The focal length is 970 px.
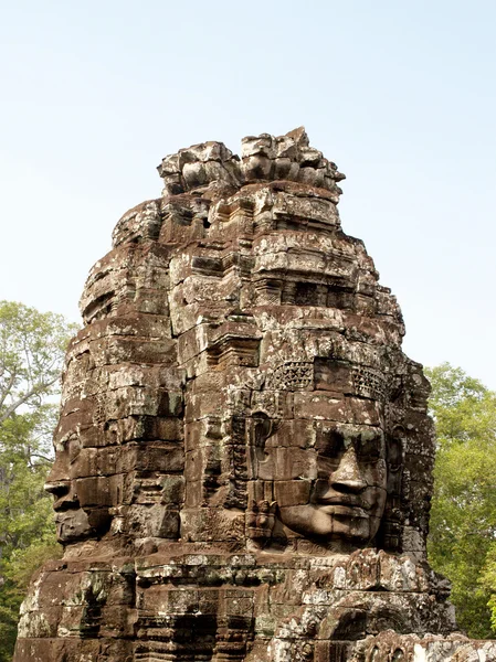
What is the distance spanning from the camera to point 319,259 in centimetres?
1180

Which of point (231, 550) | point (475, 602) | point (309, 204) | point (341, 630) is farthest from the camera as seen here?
point (475, 602)

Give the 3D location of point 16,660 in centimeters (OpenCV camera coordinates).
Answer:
(-271, 385, 1136)

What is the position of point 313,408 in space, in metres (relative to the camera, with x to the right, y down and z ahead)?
(0.71, 0.85, 10.62)

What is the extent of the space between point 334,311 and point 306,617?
3786 mm

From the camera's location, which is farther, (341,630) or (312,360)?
(312,360)

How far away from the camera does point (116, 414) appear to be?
11203mm

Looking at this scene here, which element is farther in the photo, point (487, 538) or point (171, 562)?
point (487, 538)

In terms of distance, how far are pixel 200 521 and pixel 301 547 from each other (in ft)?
3.66

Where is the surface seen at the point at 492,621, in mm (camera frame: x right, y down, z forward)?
(5754, 6860, 22953)

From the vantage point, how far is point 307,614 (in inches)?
348

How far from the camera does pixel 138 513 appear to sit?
10844 mm

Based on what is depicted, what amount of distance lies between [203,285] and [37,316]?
19548 mm

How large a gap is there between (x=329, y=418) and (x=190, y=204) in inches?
153

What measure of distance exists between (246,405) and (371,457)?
1535mm

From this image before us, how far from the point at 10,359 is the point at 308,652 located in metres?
22.4

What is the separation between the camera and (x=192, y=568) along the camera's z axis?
998cm

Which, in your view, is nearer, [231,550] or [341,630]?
[341,630]

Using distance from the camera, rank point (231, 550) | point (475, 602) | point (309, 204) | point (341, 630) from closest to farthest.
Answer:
point (341, 630) → point (231, 550) → point (309, 204) → point (475, 602)

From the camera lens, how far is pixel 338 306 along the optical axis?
1201 cm

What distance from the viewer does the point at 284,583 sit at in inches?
388

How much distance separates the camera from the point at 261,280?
11.6 m

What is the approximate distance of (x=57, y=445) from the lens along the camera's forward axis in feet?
40.0
